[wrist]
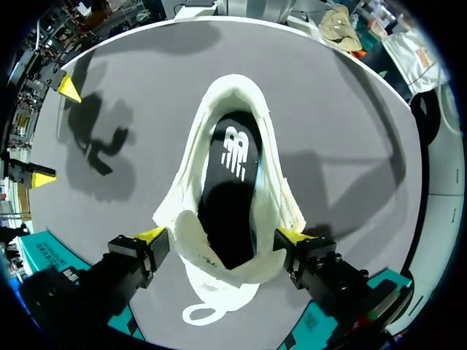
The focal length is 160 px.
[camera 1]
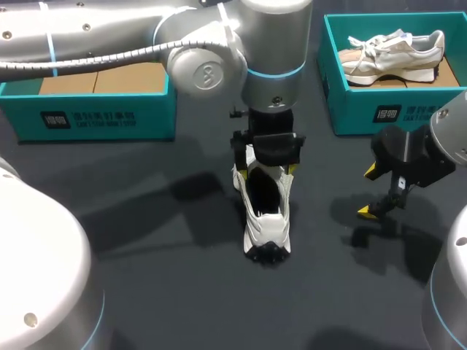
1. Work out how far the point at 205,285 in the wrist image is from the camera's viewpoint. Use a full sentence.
The camera sees the point at 205,285 in the wrist image at a depth of 153 millimetres.
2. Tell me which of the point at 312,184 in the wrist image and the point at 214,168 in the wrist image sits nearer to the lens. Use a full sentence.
From the camera's viewpoint, the closer of the point at 312,184 in the wrist image and the point at 214,168 in the wrist image is the point at 214,168 in the wrist image.
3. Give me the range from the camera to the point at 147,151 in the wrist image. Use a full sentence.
The point at 147,151 in the wrist image sits 213 millimetres from the camera.
